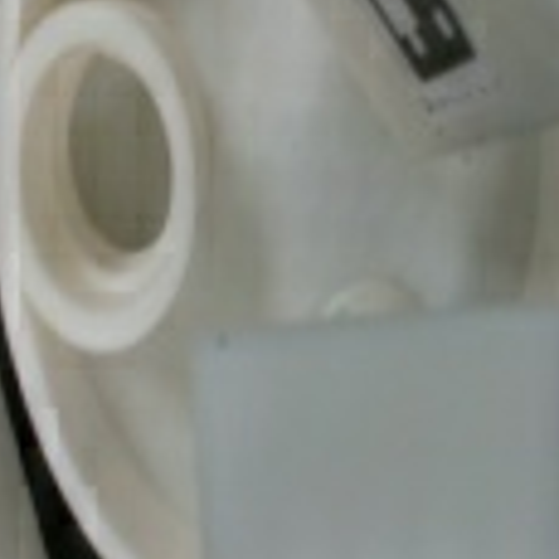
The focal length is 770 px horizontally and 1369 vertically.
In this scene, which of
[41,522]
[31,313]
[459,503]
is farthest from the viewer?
[41,522]

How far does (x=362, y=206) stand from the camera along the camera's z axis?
15.3cm

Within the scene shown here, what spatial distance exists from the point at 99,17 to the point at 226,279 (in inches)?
1.51

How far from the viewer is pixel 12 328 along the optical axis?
0.486 feet

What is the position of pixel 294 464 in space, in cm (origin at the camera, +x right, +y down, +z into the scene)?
(0.1, 1.0, 7.4)

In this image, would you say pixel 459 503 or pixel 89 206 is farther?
pixel 89 206

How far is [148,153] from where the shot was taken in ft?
0.524

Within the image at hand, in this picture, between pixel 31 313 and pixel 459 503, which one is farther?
pixel 31 313

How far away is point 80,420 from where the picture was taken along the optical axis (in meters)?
0.159

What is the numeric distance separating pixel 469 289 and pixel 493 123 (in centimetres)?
5.8

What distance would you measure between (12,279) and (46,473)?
0.109 ft

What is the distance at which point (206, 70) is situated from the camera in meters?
0.154

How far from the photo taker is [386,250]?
0.154m

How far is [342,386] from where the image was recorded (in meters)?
0.073

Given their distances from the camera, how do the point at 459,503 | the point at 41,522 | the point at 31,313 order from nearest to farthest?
the point at 459,503
the point at 31,313
the point at 41,522

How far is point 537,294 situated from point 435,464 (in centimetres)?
8.9

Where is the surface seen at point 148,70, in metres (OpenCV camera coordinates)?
(-0.023, -0.021, 0.140)

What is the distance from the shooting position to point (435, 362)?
72mm

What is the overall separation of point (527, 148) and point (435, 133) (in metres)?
0.039

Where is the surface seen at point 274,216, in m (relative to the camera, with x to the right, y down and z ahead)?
(-0.001, -0.007, 0.156)

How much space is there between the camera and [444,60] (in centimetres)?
10.4

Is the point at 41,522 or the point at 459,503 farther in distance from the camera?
the point at 41,522

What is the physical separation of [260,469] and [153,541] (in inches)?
3.60
